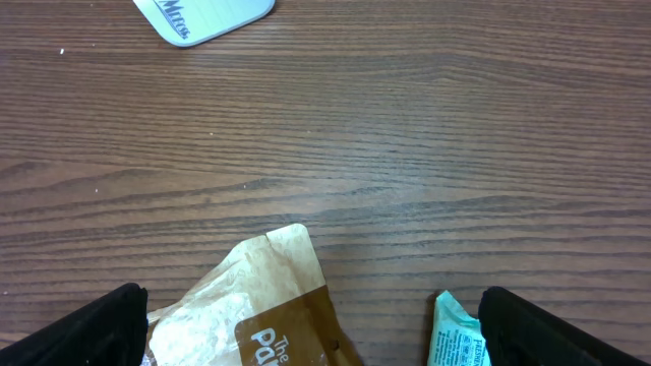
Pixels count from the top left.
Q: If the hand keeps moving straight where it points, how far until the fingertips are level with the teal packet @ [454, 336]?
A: 5.7 centimeters
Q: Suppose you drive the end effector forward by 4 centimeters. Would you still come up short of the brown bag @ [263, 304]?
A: yes
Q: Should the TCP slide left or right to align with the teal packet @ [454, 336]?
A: right
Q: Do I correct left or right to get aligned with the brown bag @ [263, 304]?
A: left
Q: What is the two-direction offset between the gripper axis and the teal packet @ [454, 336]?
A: right 7.2 centimeters, down 8.0 centimeters
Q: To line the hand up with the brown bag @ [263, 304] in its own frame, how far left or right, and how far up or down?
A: left 3.5 centimeters, down 7.6 centimeters
